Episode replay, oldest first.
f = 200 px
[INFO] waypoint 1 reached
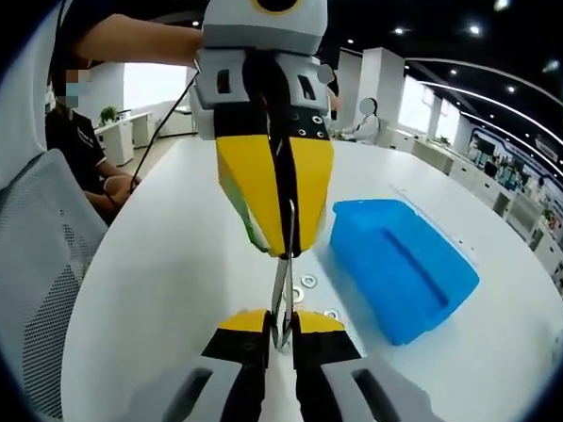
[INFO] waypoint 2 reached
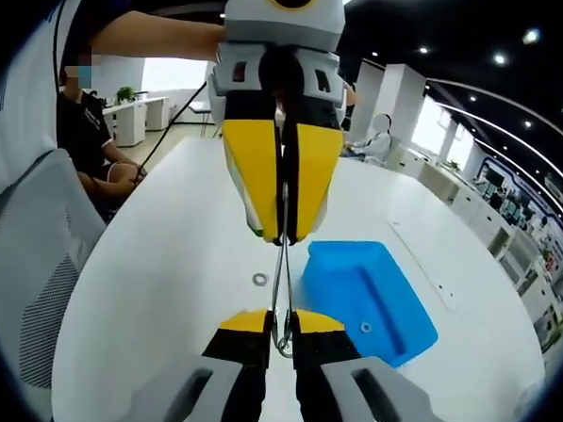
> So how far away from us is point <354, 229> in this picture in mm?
372 millimetres
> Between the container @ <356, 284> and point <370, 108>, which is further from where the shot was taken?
point <370, 108>
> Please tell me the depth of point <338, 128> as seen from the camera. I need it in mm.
83 millimetres
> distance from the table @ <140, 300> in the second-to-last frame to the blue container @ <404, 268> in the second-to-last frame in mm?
294 millimetres
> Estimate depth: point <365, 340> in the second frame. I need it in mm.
180 millimetres
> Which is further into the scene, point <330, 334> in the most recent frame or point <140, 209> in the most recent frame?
point <140, 209> in the most recent frame
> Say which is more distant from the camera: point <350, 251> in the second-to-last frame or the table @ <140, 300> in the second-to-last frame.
point <350, 251> in the second-to-last frame
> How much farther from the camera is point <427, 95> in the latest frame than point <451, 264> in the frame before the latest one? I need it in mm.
3088 millimetres
